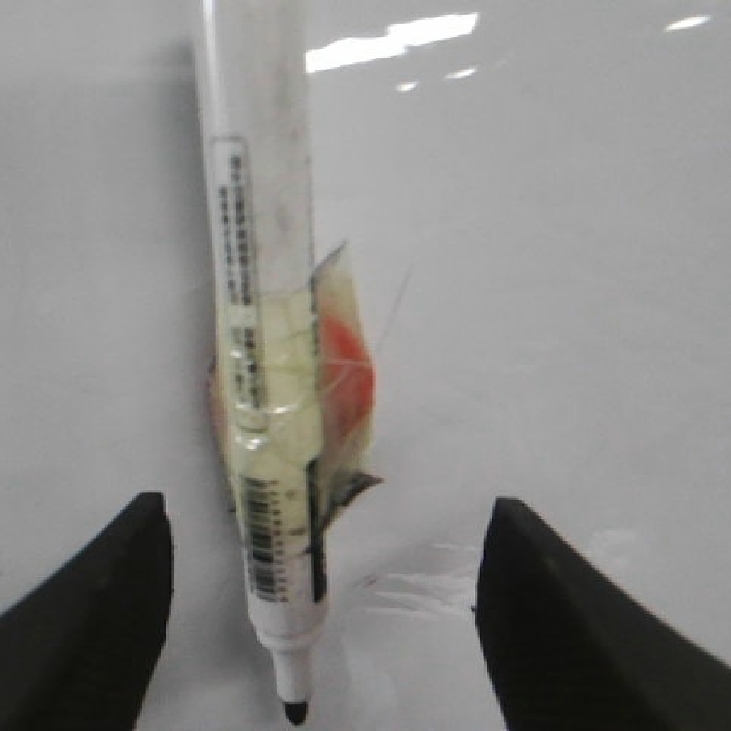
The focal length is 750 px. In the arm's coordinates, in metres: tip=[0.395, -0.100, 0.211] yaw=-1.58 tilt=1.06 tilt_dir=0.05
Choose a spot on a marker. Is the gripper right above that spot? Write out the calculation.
Marker: pixel (252, 72)
Where the gripper would land: (333, 596)
Offset right in the picture ≈ -0.006 m
Offset up in the picture ≈ 0.045 m
Picture right, in the arm's axes = (cos(yaw), sin(yaw)) = (cos(-1.58), sin(-1.58)) = (-0.009, -1.000)
Picture up, in the arm's axes = (-sin(yaw), cos(yaw)) = (1.000, -0.009)
Move = offset right × picture right + offset up × picture up = -0.006 × (-0.009, -1.000) + 0.045 × (1.000, -0.009) = (0.045, 0.006) m
Goal = tip + move = (0.395, -0.100) + (0.045, 0.006) = (0.440, -0.094) m
Distance to move = √(0.045² + 0.006²) = 0.045 m
Lined up (within 0.02 m)? 0.045 ≥ 0.02, so no
